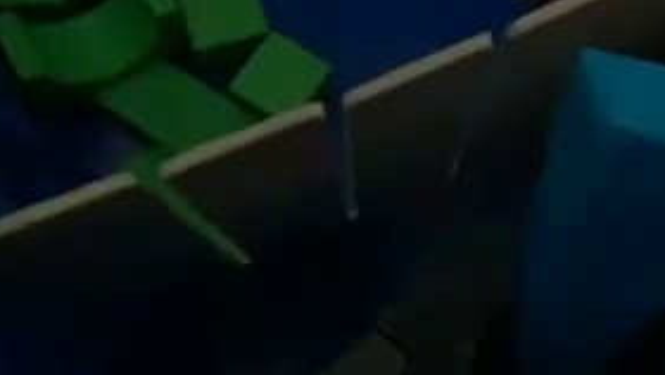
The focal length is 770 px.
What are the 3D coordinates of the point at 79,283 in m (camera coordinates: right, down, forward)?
(-0.051, 0.019, 0.169)

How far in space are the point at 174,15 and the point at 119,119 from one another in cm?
4.7

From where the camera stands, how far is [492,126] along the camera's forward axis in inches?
7.83

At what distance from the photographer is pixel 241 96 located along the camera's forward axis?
30.5cm

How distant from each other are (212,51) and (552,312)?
0.254m

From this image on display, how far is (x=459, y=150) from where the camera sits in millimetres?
210

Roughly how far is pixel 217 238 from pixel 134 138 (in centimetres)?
15.4

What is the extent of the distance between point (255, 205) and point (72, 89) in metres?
0.173

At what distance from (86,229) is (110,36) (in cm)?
19.4

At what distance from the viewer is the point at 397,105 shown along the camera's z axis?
0.143 meters

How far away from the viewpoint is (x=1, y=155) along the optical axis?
230 mm

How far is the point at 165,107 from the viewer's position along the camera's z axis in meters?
0.314

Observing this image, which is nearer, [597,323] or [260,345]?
[597,323]

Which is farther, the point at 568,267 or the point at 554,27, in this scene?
the point at 554,27

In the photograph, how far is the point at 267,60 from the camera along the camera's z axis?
306 mm

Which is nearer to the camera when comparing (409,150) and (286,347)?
(409,150)

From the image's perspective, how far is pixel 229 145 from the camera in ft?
0.427

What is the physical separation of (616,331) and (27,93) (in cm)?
26.9

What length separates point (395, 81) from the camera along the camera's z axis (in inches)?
5.16

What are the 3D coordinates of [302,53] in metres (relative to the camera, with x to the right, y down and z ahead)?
(-0.011, -0.053, 0.306)

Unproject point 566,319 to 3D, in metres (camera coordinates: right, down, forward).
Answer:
(0.023, 0.013, 0.075)

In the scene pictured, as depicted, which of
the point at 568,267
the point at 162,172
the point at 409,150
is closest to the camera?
the point at 568,267

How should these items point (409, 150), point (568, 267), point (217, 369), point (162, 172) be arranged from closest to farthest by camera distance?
point (568, 267)
point (162, 172)
point (409, 150)
point (217, 369)
